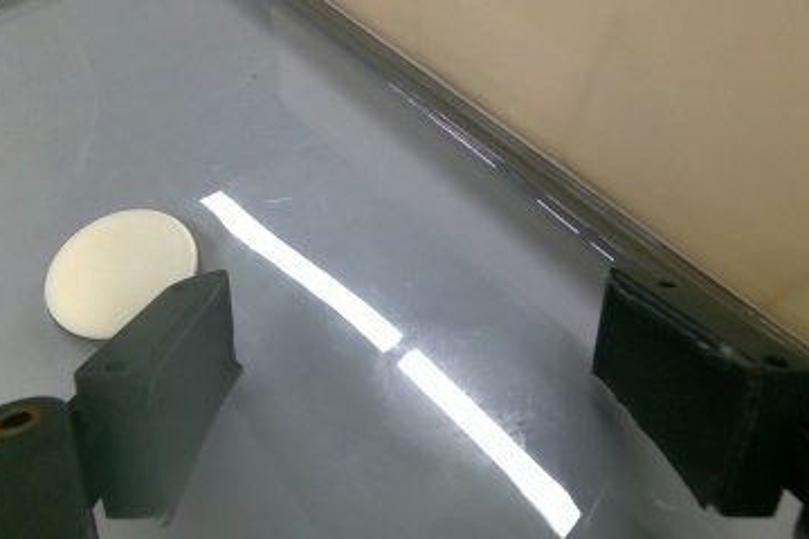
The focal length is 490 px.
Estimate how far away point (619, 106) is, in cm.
10.7
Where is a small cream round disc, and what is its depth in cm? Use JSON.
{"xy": [122, 270], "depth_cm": 11.6}
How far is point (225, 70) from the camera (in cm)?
15.8
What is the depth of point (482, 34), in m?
0.126
